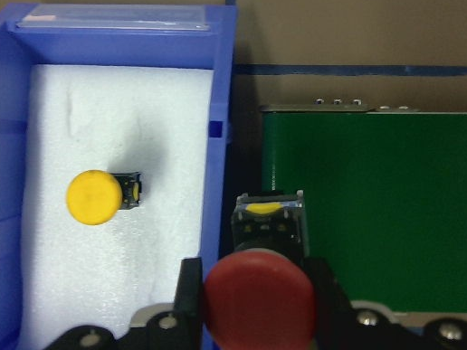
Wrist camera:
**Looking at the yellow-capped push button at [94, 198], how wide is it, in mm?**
38 millimeters, roughly.

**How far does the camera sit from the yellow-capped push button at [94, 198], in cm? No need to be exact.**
That's 29 centimeters.

